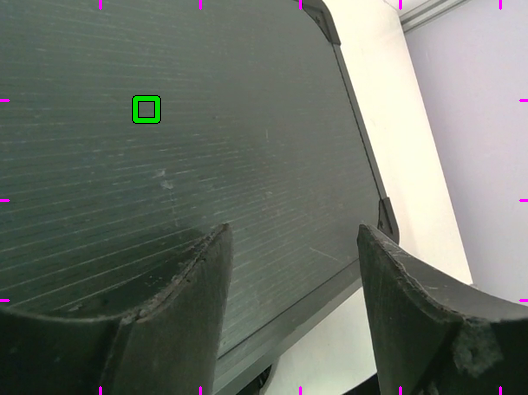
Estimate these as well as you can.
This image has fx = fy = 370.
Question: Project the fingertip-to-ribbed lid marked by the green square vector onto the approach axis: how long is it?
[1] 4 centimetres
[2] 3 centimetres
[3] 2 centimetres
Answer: 1

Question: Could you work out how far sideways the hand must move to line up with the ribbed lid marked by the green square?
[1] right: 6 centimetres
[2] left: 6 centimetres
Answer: 2

